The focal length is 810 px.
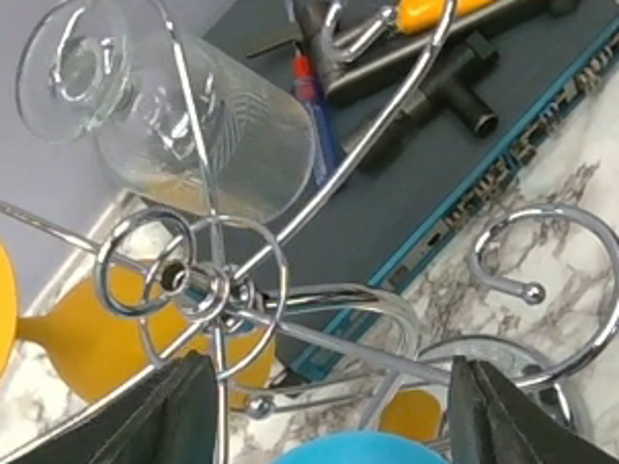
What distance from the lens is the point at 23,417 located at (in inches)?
27.64

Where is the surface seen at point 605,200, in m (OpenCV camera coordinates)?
(0.204, -0.022, 0.543)

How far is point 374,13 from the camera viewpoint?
62.8cm

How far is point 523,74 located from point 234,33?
0.260 meters

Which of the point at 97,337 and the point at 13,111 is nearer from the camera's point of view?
the point at 97,337

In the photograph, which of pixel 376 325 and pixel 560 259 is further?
pixel 376 325

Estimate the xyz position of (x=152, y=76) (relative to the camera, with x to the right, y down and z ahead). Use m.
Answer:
(-0.056, -0.055, 0.296)

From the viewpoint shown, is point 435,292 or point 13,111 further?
point 13,111

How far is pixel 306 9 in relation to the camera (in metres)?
0.633

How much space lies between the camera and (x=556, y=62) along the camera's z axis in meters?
0.550

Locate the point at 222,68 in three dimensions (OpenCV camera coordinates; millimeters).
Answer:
(-34, -63, 321)

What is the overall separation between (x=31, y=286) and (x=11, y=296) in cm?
49.8

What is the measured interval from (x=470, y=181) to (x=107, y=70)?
0.312 metres

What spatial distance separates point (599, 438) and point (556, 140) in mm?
215

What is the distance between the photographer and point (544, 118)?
55.3cm

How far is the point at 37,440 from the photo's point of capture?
69.1cm

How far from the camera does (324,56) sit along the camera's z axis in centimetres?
61.4

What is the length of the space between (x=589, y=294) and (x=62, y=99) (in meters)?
0.366

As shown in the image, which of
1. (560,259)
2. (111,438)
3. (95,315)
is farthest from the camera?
(560,259)

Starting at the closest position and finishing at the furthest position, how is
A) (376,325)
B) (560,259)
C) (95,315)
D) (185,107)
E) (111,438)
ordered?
(111,438) < (185,107) < (95,315) < (560,259) < (376,325)

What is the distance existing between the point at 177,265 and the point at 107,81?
83 mm

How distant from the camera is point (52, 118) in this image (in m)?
0.298

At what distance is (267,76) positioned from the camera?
2.146 feet
